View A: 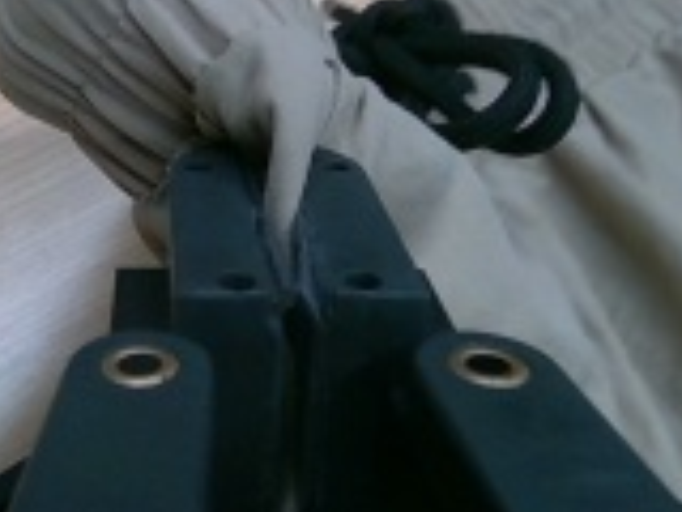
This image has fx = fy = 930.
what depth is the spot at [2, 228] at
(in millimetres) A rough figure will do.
approx. 203 millimetres
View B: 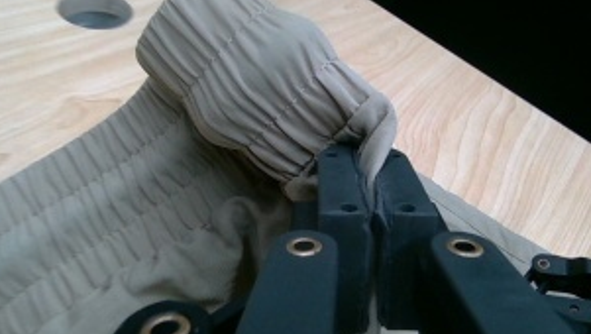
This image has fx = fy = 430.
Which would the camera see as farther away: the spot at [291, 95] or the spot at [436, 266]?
the spot at [291, 95]
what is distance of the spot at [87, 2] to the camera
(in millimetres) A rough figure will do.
approx. 316 millimetres
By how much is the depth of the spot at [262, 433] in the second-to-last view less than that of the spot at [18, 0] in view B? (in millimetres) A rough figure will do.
218 millimetres
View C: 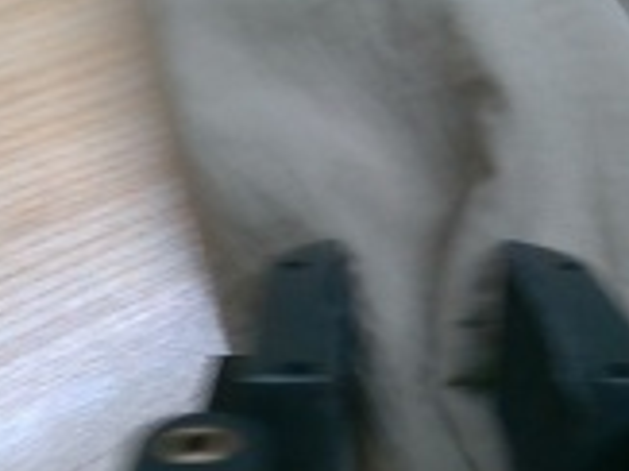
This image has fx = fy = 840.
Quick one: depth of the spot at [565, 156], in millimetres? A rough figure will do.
approx. 116 millimetres
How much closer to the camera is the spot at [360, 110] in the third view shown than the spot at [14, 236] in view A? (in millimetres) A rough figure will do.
78 millimetres
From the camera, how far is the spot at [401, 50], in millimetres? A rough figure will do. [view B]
approx. 392 millimetres
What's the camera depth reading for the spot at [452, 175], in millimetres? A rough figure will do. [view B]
approx. 297 millimetres
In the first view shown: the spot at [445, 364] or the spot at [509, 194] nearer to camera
the spot at [445, 364]
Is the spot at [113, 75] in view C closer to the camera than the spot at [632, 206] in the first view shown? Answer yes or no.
yes
